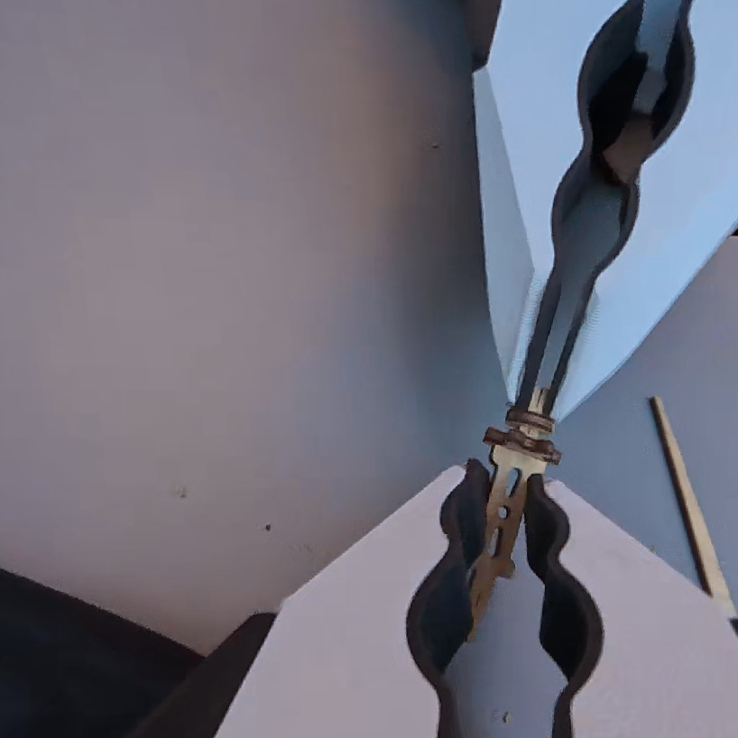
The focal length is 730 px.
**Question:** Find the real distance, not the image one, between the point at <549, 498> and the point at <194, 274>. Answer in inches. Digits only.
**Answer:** 4.1

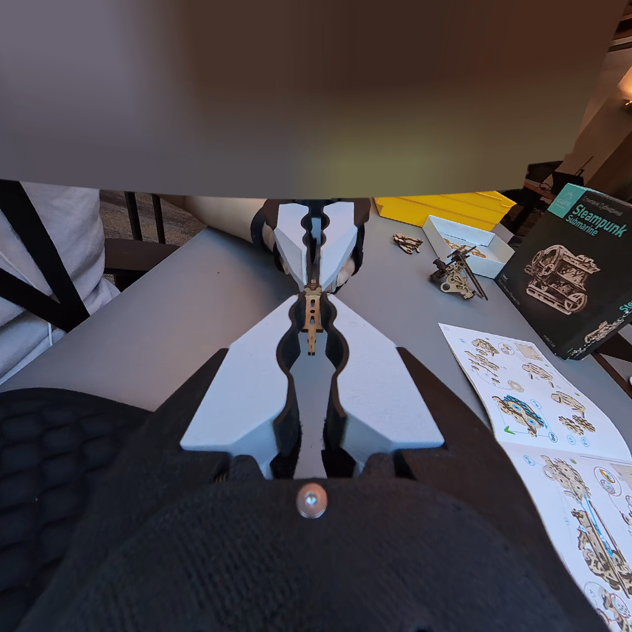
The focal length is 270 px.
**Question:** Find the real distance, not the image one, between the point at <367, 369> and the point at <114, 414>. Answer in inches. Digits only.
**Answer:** 6.2

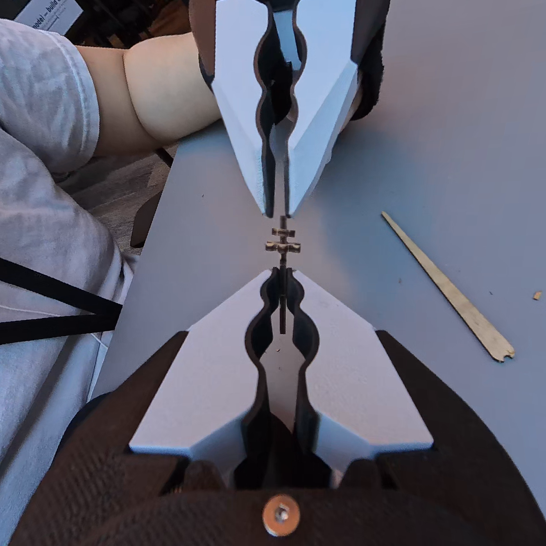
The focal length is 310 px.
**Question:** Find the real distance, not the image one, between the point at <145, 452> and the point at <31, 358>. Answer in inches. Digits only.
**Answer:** 8.7

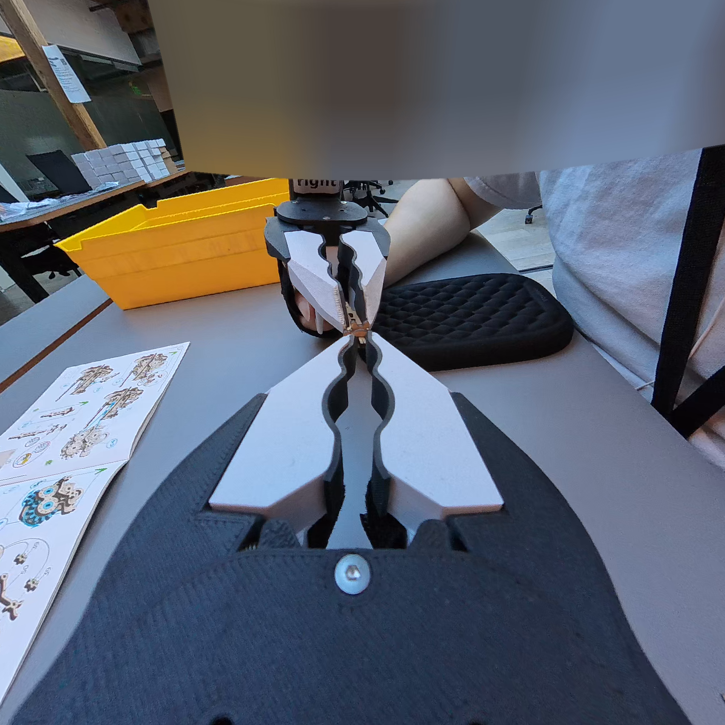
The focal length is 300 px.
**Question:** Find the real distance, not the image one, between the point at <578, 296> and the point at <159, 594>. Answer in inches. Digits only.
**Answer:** 12.3

